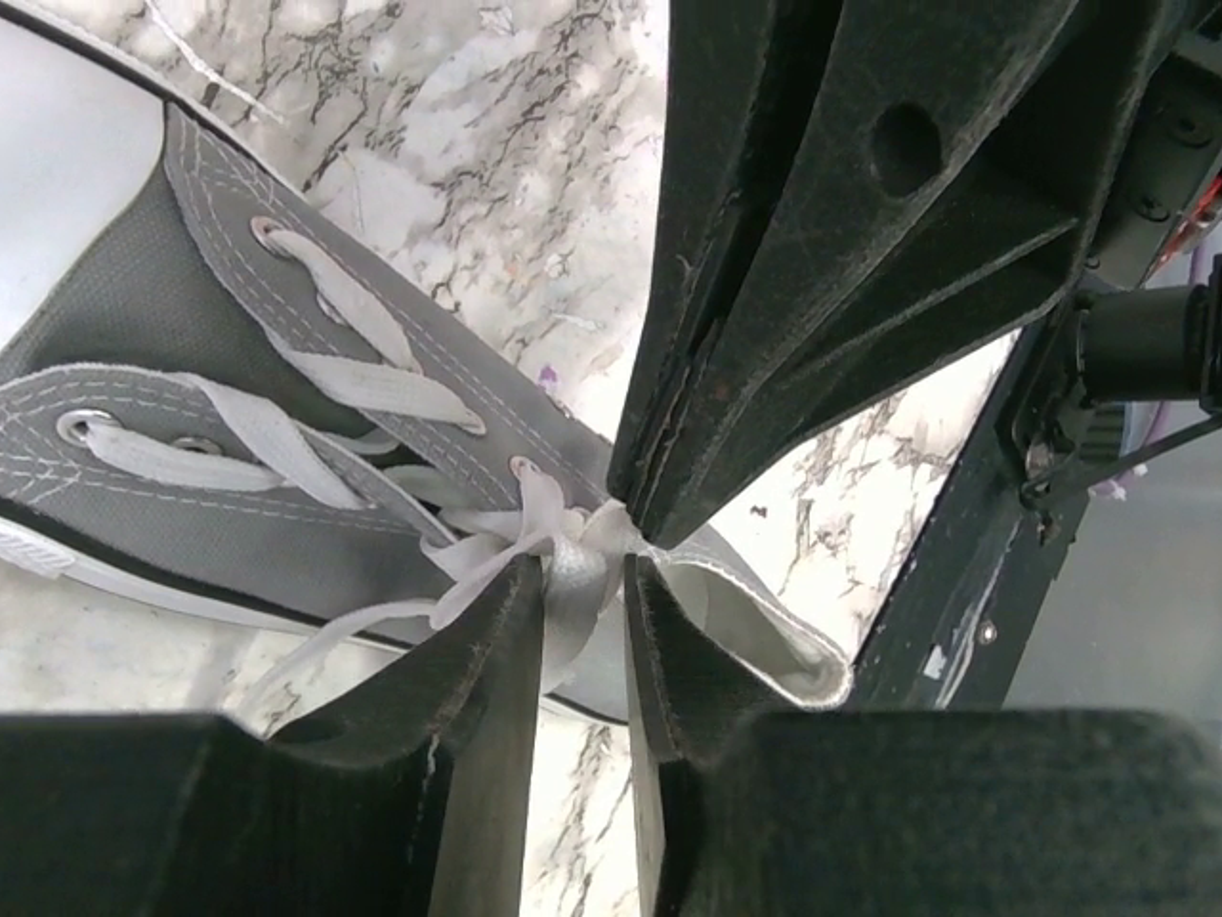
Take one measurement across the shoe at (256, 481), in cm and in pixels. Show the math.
Physical span: about 8.1 cm
Opposite edges: (185, 612), (379, 259)
Span in the image = sqrt((379 - 185)^2 + (612 - 259)^2) = 403 px
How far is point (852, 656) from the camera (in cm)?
35.5
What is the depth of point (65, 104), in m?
0.132
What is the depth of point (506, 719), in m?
0.100
